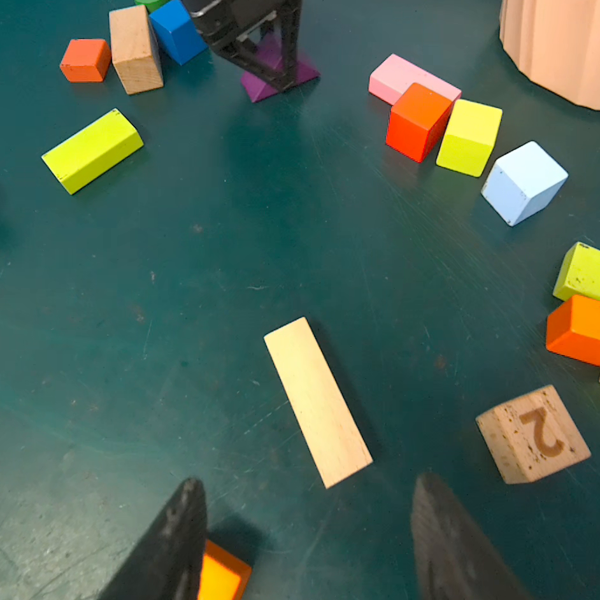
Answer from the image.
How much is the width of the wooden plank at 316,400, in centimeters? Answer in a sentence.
The wooden plank at 316,400 is roughly 2.5 centimeters across.

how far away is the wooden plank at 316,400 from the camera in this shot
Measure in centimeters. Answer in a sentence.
From where the picture was taken, the wooden plank at 316,400 is about 21.5 centimeters away.

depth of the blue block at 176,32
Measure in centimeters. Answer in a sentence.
The blue block at 176,32 has a depth from the camera of 33.5 centimeters.

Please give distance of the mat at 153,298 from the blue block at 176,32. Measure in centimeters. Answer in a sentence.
A string stretched from the mat at 153,298 to the blue block at 176,32 would measure 20.3 centimeters.

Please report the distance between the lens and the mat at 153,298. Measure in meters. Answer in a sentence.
In camera coordinates, the mat at 153,298 has a depth of 0.261 meters.

